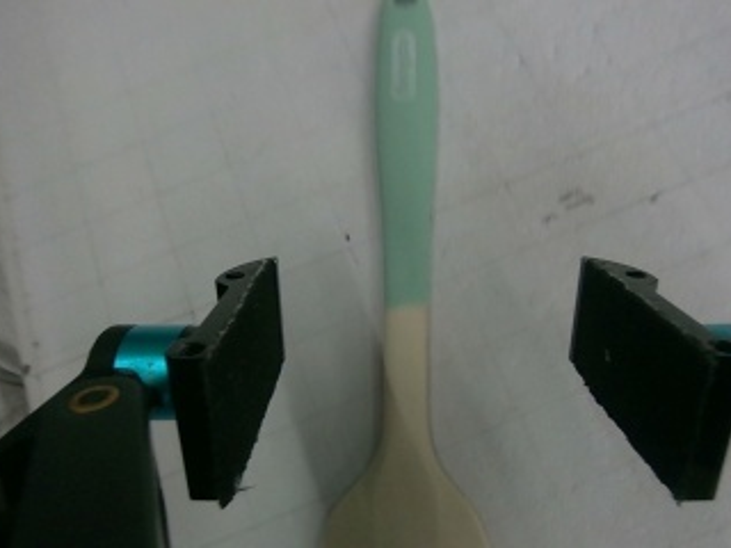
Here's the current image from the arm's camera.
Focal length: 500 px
1. Locate the spatula and estimate the distance from the camera (inches).
(405, 343), 5 inches
2. How far is the spot at pixel (549, 39) located from the spot at pixel (266, 480)? A rough figure will do.
~6 inches
3. distance from camera to the spot at pixel (636, 206)? A rough figure will do.
~5 inches
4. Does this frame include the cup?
nope
